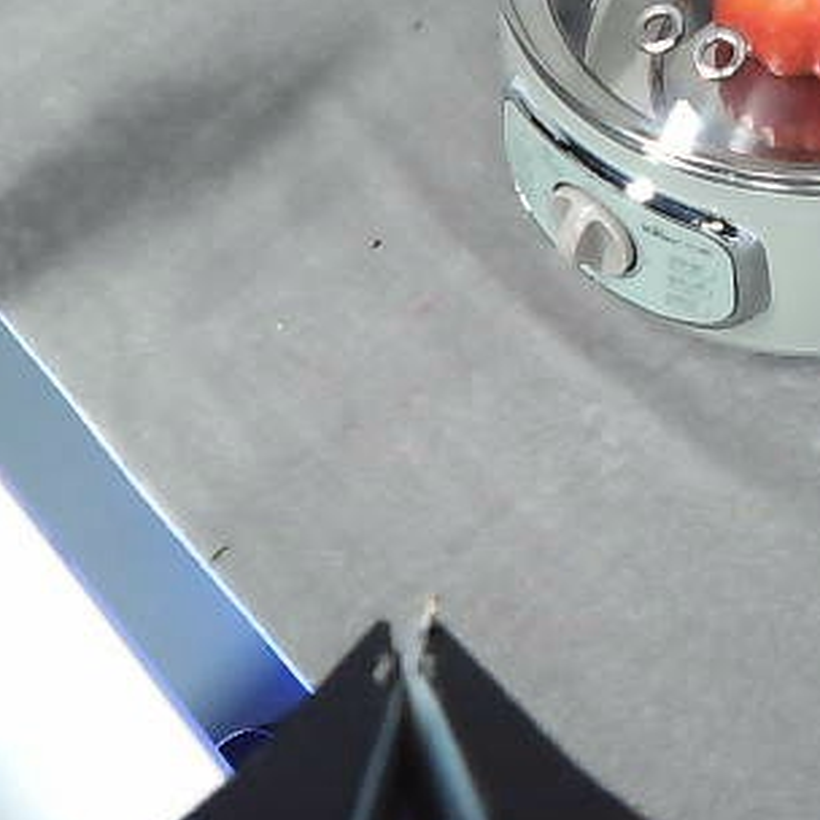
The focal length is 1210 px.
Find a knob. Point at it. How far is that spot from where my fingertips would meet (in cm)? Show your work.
Where the fingertips would meet: at (406, 651), depth ≈ 13.4 cm
Knob: at (592, 238), depth ≈ 43.6 cm
Forward = object depth - fingertip depth = 43.6 - 13.4 = 30.2 cm
Right of the fingertips ≈ 6.6 cm
Down from the fingertips ≈ -9.0 cm
Straight-line distance = √(forward² + right² + down²) = √(30.2² + 6.6² + (-9.0)²) = 32.2 cm
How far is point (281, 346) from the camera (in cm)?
54.8
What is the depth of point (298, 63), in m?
0.610
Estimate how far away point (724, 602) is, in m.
0.462
